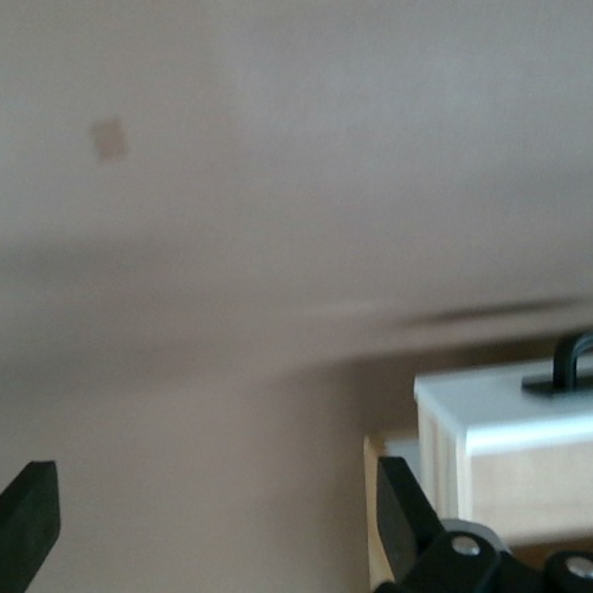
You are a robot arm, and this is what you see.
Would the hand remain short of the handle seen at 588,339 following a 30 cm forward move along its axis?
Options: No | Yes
No
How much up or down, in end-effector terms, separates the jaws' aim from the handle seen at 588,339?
0.2 cm up.
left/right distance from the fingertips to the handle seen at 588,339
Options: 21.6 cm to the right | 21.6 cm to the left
21.6 cm to the right
